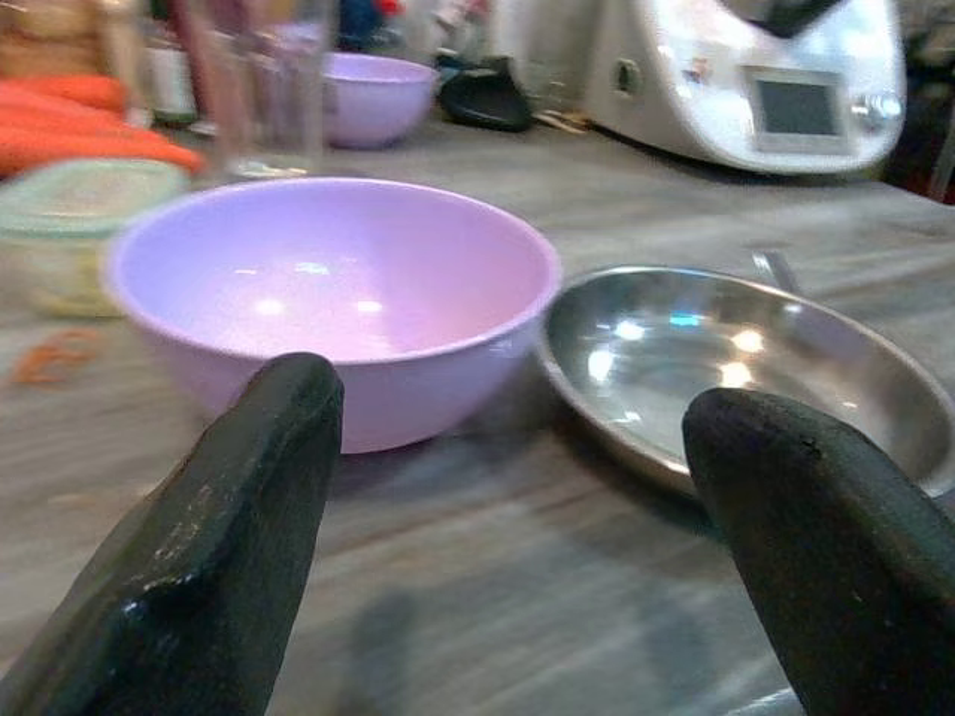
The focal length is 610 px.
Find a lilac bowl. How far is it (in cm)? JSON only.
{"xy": [330, 291], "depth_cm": 24.5}
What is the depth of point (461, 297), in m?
0.241
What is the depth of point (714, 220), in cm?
45.7
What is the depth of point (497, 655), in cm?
15.2
